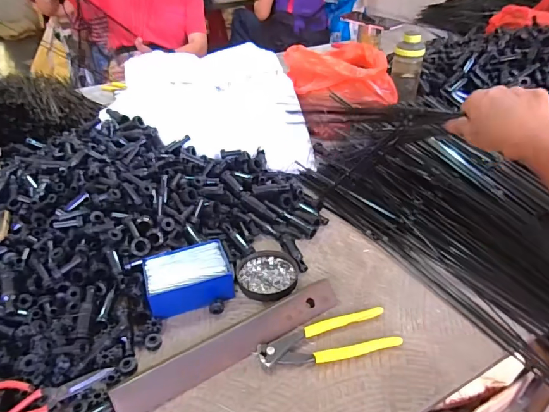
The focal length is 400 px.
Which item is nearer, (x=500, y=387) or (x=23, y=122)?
(x=23, y=122)

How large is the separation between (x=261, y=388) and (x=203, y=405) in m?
0.064

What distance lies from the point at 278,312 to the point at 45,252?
0.332 m

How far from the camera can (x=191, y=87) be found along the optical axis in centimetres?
84.7

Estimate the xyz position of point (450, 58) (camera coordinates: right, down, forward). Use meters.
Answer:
(0.472, -0.394, 1.065)

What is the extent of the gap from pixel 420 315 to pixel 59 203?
0.543m

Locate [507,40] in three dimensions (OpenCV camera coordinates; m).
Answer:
(0.632, -0.450, 1.078)

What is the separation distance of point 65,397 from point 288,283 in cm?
29.1

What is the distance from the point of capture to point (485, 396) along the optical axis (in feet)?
3.371

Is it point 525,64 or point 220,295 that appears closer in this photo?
point 220,295

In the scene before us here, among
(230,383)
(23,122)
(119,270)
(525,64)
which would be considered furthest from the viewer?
(525,64)

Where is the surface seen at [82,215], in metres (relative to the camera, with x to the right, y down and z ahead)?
(-0.278, 0.014, 0.581)

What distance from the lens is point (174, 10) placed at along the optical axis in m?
1.515

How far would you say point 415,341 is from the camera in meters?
0.482

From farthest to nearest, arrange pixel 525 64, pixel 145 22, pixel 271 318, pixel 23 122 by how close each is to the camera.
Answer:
1. pixel 145 22
2. pixel 525 64
3. pixel 23 122
4. pixel 271 318

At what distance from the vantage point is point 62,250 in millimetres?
555

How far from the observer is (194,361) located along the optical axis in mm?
454

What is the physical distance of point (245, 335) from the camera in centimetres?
47.5

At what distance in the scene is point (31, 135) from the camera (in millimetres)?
900

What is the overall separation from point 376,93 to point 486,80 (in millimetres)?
312

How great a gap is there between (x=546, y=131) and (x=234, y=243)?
1.362ft

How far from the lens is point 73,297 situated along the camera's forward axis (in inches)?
19.94

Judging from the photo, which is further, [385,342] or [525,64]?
[525,64]
